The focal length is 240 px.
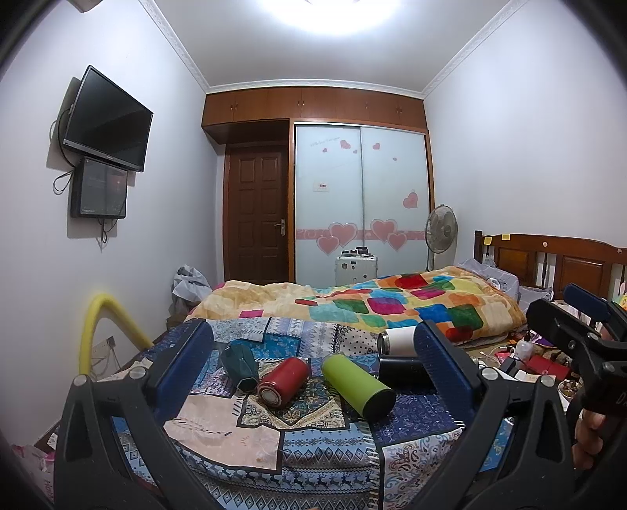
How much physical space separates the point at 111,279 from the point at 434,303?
1.725 meters

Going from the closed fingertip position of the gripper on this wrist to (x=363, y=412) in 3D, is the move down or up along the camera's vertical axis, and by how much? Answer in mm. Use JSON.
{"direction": "down", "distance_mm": 205}

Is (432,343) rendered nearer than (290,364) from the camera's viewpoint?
Yes

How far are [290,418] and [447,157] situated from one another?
250.8cm

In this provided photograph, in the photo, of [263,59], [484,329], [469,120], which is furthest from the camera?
[263,59]

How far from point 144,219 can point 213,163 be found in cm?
162.4

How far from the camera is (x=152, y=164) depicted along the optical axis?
1413 mm

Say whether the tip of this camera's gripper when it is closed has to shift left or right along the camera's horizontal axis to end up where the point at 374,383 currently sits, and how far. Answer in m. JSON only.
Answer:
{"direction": "right", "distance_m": 0.097}

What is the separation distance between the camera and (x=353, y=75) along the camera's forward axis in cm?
205.7

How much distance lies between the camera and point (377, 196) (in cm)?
237.9

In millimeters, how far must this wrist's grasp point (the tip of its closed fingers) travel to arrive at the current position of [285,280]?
2917

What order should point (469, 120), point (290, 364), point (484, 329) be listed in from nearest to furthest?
point (290, 364)
point (484, 329)
point (469, 120)

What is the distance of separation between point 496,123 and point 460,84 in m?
0.654

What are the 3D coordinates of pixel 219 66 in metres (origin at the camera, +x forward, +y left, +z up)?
(1.756, 0.960, 1.880)

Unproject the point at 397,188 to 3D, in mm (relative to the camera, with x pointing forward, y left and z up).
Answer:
(2376, -883, 674)

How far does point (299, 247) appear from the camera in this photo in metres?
2.410

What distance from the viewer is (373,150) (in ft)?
7.662

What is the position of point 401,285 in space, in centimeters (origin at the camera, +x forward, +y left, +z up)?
(130.3, -49.5, -18.5)

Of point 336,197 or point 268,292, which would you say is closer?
point 268,292

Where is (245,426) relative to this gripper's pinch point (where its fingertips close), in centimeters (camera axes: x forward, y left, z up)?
(16.7, 10.8, -23.9)

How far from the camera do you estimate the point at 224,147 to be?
9.355ft

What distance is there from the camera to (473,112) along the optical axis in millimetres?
1442

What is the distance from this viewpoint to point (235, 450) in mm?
240

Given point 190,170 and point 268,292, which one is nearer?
point 268,292

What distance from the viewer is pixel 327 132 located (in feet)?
7.582

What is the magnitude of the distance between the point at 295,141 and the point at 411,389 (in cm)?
241.0

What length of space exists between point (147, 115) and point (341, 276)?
197.0cm
